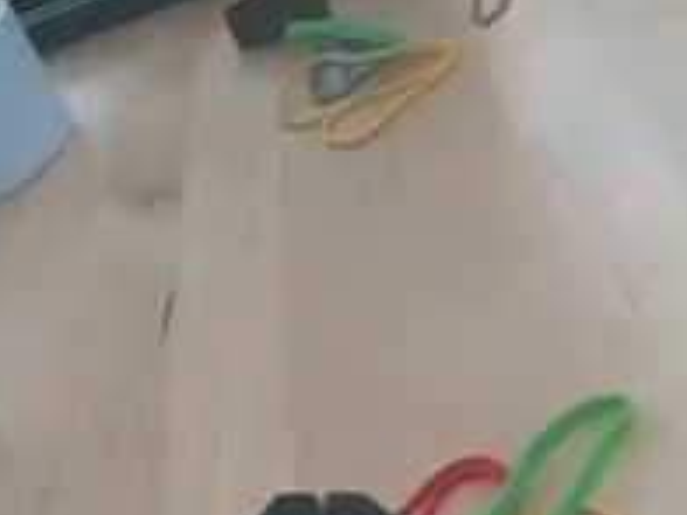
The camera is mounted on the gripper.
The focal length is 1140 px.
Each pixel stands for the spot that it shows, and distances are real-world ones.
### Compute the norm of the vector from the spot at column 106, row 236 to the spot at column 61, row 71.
19.1 centimetres

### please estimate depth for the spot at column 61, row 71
65.8 centimetres

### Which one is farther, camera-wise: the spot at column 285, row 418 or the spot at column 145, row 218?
the spot at column 145, row 218

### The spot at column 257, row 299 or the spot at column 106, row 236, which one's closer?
the spot at column 257, row 299

